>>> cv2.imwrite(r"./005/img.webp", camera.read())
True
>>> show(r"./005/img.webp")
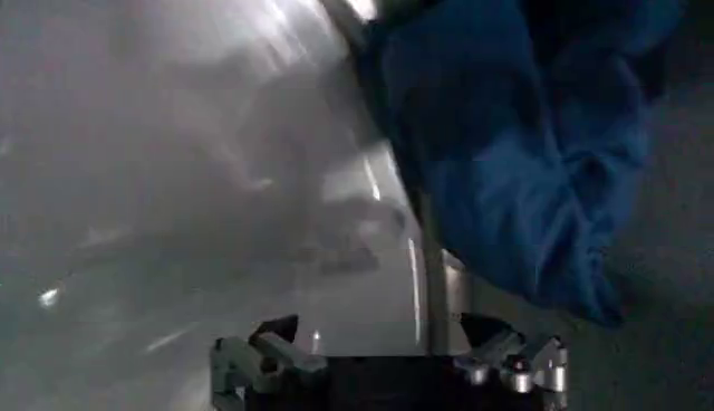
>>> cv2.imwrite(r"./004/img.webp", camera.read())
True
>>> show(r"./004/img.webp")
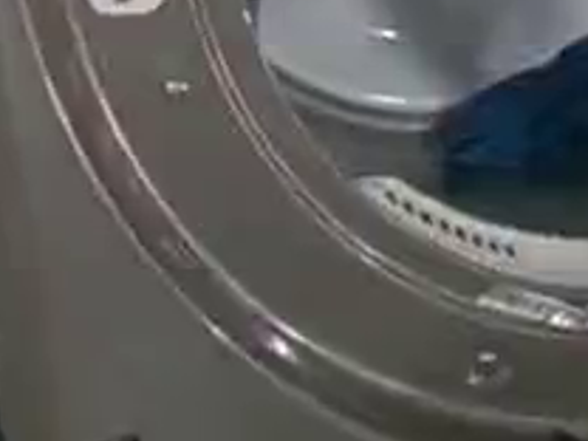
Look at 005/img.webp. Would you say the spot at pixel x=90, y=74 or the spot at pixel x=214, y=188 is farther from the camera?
spot at pixel x=214, y=188
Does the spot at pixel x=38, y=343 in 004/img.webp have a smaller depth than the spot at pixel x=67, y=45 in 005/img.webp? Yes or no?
yes
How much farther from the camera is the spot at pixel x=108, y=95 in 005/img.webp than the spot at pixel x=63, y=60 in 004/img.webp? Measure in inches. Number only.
5
